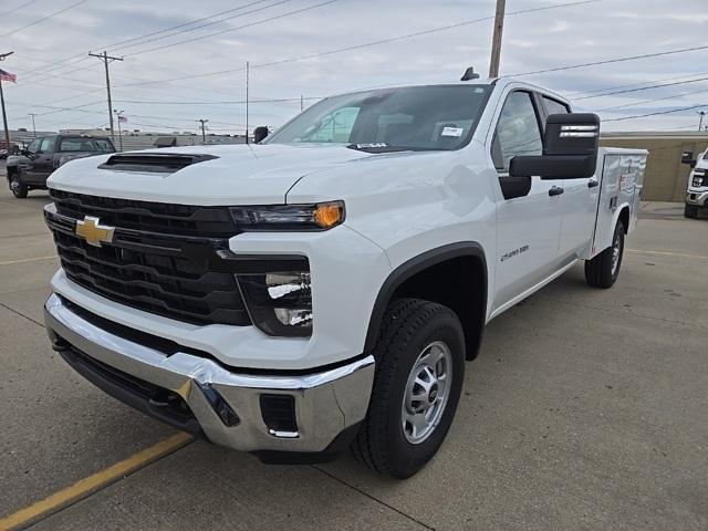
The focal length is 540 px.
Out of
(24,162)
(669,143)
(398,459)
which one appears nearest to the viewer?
(398,459)

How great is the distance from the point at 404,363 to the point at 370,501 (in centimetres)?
66

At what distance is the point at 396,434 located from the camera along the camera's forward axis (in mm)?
2275

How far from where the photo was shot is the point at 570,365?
3.85 meters

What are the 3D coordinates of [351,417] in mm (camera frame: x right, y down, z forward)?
(-10, 560, 1987)

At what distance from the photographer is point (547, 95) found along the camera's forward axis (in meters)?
4.19

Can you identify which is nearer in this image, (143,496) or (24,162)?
(143,496)

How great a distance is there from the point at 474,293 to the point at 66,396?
2.51 m

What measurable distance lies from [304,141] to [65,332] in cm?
184

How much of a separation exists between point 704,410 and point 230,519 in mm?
2759

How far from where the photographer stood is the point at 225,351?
1.86m

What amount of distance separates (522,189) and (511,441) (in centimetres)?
138

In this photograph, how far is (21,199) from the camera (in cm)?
1677

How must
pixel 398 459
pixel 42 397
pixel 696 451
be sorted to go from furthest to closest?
pixel 42 397, pixel 696 451, pixel 398 459

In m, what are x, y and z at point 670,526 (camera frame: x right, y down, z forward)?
(1.30, 1.07, 2.21)

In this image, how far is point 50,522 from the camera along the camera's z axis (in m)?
2.21

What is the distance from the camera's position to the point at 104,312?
2.29m

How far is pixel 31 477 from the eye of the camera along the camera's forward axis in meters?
2.50

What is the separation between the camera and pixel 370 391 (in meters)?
2.04

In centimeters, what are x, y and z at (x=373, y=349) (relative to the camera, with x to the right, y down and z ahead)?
(7, 32, 209)

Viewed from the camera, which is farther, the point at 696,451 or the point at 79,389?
the point at 79,389

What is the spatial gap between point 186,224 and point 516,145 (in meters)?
2.32

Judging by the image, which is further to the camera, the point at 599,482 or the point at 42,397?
the point at 42,397
